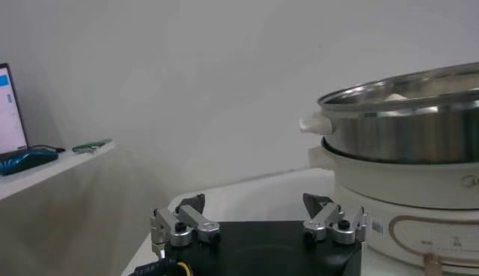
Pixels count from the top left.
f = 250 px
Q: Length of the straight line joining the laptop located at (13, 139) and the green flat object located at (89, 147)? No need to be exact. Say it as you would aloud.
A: Two hundred ninety-two millimetres.
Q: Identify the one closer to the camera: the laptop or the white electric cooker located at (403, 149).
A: The white electric cooker.
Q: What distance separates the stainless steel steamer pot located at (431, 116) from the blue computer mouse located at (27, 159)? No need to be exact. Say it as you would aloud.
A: Six hundred forty-nine millimetres.
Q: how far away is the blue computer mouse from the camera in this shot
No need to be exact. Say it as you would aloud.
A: Four hundred sixty-nine millimetres.
